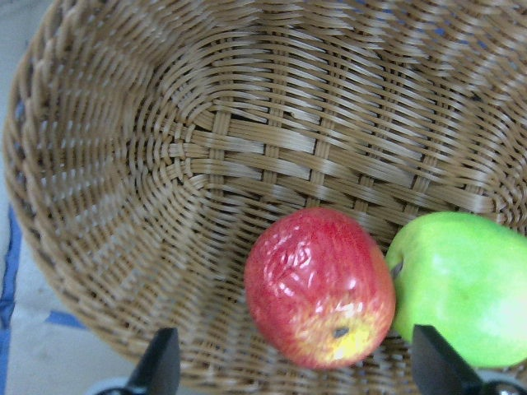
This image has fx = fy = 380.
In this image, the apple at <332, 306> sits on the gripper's right.
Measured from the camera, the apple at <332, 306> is 7 inches away.
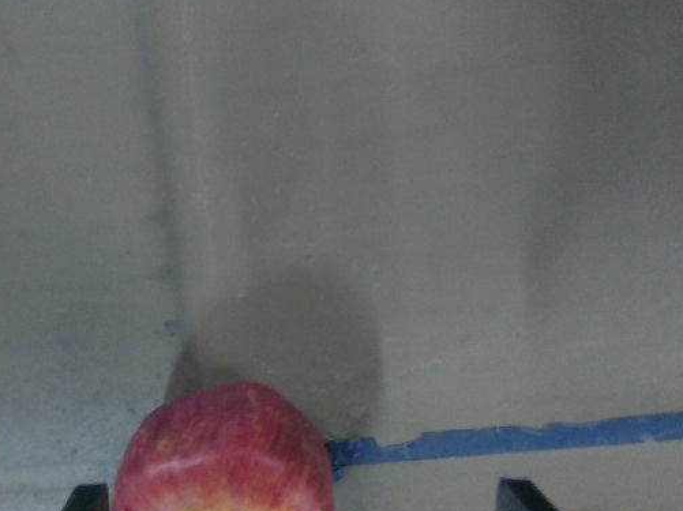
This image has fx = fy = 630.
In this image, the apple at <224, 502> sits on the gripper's left.
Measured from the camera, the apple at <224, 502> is 7 inches away.
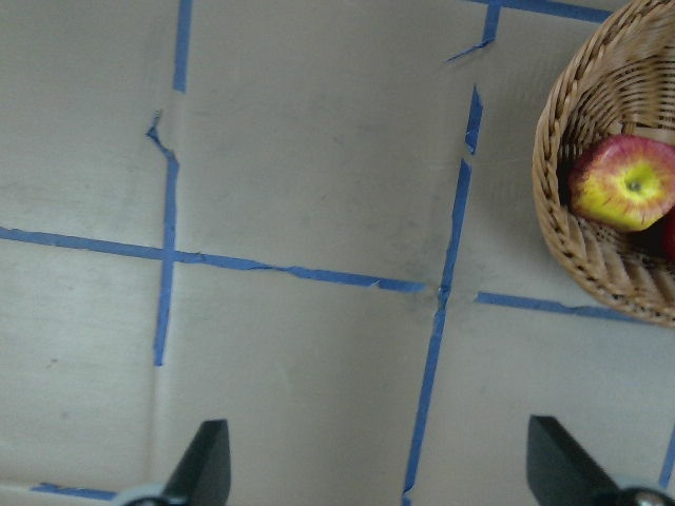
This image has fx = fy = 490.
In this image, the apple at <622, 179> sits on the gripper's right.
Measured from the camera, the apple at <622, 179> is 14 inches away.
